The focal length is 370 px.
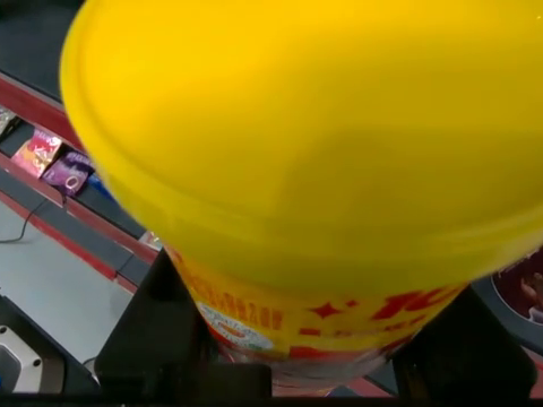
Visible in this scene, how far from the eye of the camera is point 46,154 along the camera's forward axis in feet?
2.928

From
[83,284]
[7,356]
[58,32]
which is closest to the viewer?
[7,356]

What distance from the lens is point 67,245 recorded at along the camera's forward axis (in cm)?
127.3

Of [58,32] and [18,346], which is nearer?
[18,346]

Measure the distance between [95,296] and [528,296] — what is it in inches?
50.02

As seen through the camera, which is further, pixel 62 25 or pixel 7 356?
pixel 62 25

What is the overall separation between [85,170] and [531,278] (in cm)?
87.4

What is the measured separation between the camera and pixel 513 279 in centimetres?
26.4

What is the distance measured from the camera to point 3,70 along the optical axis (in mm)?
457

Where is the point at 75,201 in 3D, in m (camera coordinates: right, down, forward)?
(-0.452, -0.003, 0.844)

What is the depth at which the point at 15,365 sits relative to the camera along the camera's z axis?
0.389 metres

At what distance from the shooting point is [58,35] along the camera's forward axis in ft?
1.628

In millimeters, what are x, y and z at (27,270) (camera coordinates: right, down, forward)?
(-865, 239, 1293)

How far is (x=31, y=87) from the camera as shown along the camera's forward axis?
44.0 centimetres

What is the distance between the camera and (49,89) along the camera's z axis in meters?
0.435

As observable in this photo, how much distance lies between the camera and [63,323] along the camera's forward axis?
120.7 cm

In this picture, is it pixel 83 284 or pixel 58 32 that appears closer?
pixel 58 32

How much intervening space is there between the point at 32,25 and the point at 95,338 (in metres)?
0.990

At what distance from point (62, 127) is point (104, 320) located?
965 millimetres

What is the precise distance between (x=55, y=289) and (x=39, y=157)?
0.577 metres

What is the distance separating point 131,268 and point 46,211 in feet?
1.338

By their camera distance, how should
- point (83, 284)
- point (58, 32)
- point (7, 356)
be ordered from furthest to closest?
1. point (83, 284)
2. point (58, 32)
3. point (7, 356)

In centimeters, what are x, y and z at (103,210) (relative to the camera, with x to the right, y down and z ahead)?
(-37.7, 1.7, 82.4)
